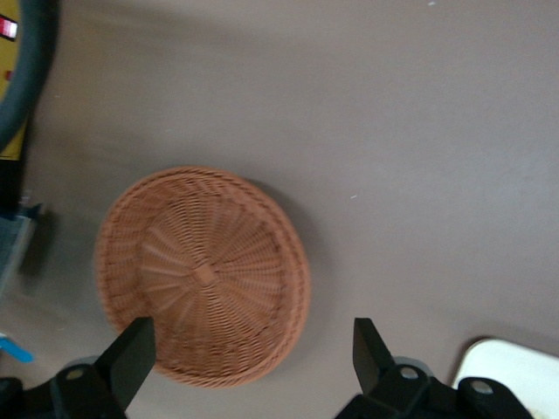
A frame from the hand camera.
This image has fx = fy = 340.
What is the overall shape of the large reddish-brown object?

Round, like a disc

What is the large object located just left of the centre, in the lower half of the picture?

It is a woven wicker basket.

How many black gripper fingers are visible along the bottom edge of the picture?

Two black gripper fingers are visible.

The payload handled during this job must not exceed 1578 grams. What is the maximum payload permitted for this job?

The maximum permitted payload is 1578 grams.

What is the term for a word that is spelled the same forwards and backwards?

A palindrome

How much extra depth does the basket @ column 206, row 275 have over the spot at pixel column 457, row 110?

2.9 inches

